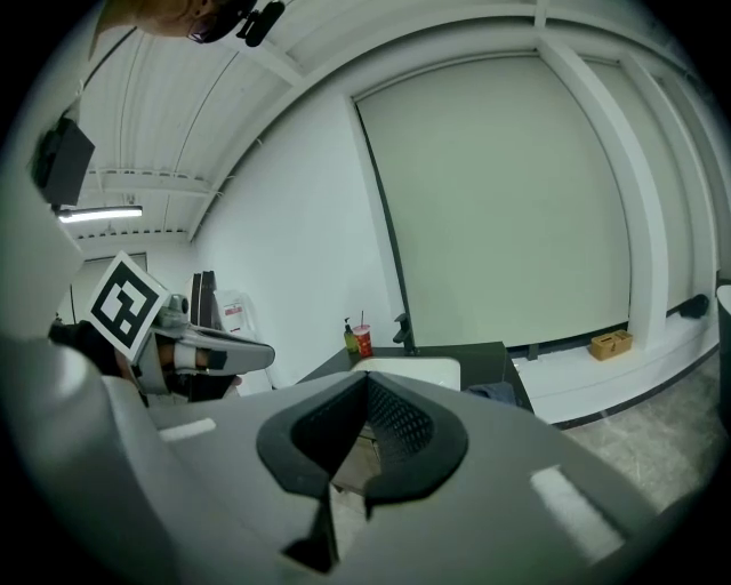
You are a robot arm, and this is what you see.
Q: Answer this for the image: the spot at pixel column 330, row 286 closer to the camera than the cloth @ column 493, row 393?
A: no
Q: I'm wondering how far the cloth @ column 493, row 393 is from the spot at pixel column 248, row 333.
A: about 194.6 cm
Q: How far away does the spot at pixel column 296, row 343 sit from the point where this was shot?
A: about 129.3 cm
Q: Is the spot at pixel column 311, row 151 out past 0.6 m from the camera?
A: yes
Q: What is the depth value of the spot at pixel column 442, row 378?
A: about 53.3 cm
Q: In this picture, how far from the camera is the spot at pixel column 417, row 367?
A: about 63.5 cm
